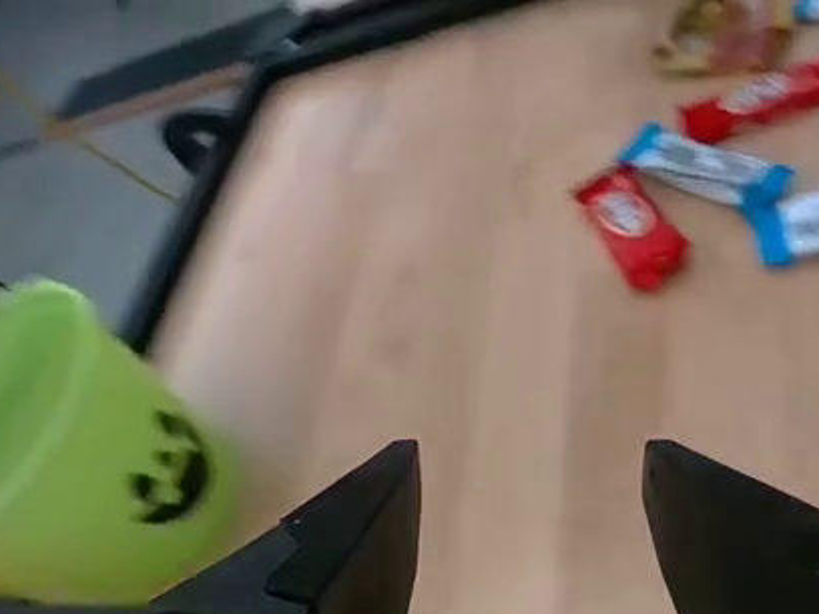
To set a cup down right next to the green bucket at pixel (x=35, y=482), which side of the image should it go on, left or right?
Answer: Left
Would the green bucket at pixel (x=35, y=482) get closer to the centre if the camera's view shifted right?
Answer: No
